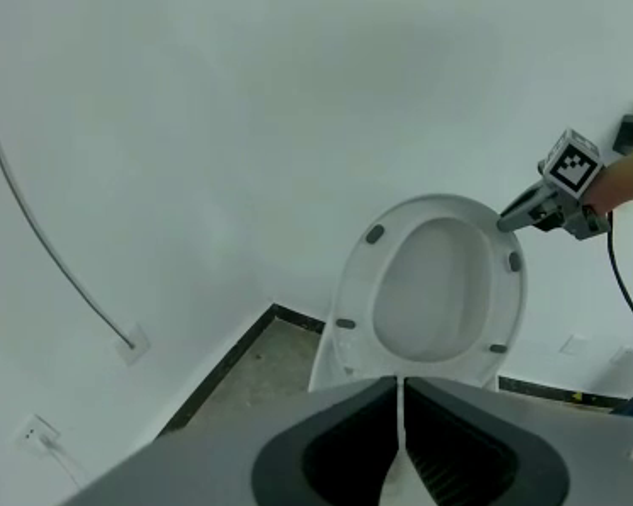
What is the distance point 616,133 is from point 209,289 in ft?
4.360

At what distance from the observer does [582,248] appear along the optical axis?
0.481 meters

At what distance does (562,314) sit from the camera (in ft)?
1.933

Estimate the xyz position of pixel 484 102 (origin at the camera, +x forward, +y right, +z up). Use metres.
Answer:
(0.493, 0.395, 0.391)

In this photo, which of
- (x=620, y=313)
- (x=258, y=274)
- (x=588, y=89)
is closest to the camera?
(x=588, y=89)

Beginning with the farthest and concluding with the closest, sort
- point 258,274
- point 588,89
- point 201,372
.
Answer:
point 258,274, point 201,372, point 588,89

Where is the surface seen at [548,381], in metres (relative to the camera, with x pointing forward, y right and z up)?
(0.715, 0.935, -0.568)

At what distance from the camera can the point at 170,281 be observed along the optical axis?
76.2cm

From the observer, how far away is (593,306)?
0.515m

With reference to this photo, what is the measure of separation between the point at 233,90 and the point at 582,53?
96.7 centimetres

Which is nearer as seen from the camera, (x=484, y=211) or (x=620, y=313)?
(x=484, y=211)

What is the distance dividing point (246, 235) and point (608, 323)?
140.4 centimetres

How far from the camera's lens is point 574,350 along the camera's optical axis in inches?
23.88

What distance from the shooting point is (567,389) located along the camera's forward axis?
0.680m

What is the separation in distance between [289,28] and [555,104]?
0.788m

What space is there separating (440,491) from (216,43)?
0.915 meters

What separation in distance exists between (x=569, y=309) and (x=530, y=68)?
0.770 meters

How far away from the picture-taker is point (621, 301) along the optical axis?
447 millimetres

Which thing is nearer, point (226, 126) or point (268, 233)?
point (226, 126)

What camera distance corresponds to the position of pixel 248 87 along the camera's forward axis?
30.94 inches

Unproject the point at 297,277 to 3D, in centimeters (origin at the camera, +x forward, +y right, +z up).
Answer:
(110.5, -8.0, -10.3)

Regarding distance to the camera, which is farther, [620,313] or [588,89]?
[620,313]

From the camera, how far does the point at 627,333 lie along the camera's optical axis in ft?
1.512
